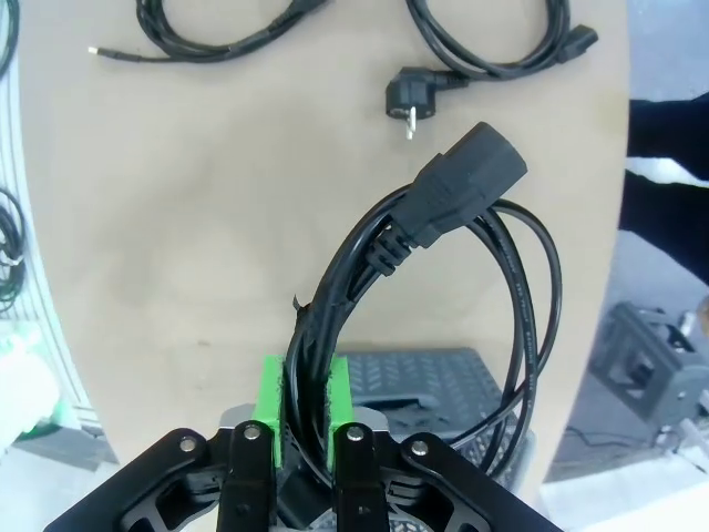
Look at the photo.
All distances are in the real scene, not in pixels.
| distance between point (579,299) and point (239,476) | 15 inches |
| point (199,398) z distance from camera | 16 inches |
| point (53,253) depth value | 13 inches |
